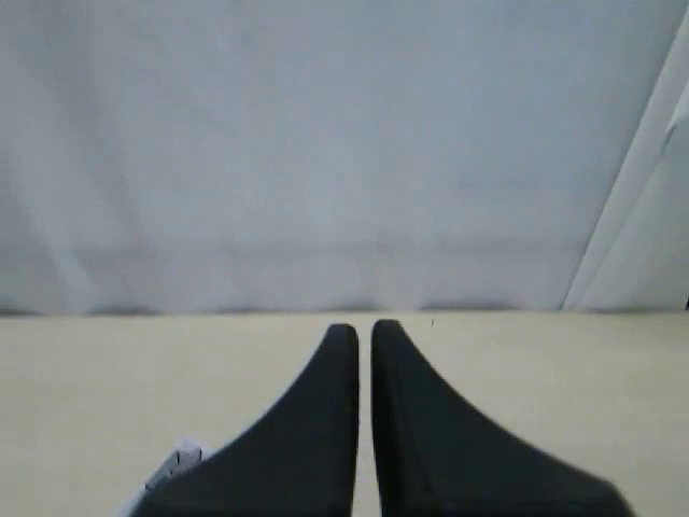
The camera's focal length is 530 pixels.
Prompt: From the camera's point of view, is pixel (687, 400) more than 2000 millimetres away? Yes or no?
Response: No

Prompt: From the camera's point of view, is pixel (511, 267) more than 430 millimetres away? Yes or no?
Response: Yes

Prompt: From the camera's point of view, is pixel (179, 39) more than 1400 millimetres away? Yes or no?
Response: No

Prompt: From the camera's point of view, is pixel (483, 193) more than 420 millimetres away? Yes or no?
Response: Yes

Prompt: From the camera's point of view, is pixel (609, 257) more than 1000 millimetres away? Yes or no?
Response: No

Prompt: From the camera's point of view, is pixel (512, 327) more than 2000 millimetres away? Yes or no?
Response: No

